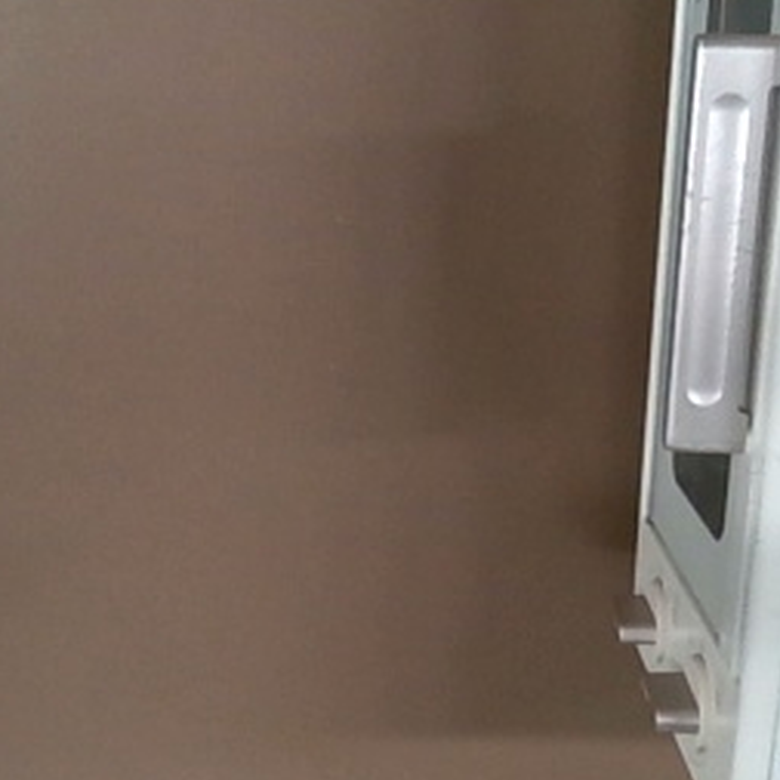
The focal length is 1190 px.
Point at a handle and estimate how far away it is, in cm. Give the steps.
Location: (735, 72)
Edge pixels: (698, 448), (741, 37)
Span in pixels = sqrt((741 - 698)^2 + (448 - 37)^2) = 413 px
Real span: about 13.1 cm
Depth = focal length * real span / span in pixels = 1190 * 13.1 / 413 = 37.7 cm
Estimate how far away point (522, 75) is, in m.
0.548
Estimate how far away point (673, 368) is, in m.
0.391
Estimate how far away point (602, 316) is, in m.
0.578
